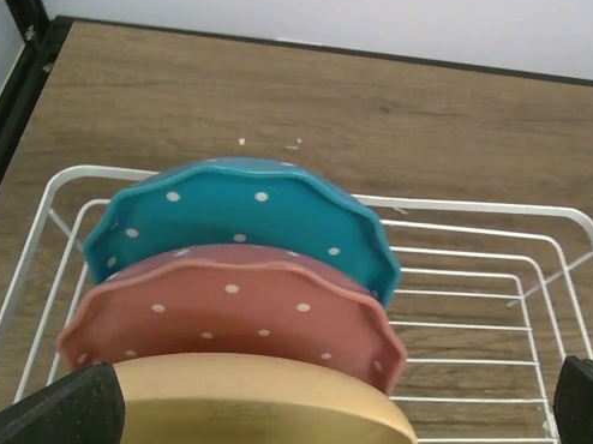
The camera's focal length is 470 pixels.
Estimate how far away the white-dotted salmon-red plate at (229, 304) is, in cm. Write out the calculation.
Actual size ≈ 15.4 cm
Opposite edges: (81, 301), (389, 325)
Size in the image = √((389 - 81)² + (325 - 301)²) = 309 px
Depth = focal length × actual size / size in the image = 470 × 15.4 / 309 = 23.4 cm
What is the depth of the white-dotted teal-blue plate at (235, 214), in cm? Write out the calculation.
Actual size ≈ 15.9 cm
Opposite edges: (104, 215), (385, 238)
Size in the image = √((385 - 104)² + (238 - 215)²) = 282 px
Depth = focal length × actual size / size in the image = 470 × 15.9 / 282 = 26.5 cm
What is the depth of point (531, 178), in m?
0.545
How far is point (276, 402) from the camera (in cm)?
17.8
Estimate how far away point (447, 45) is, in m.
0.638
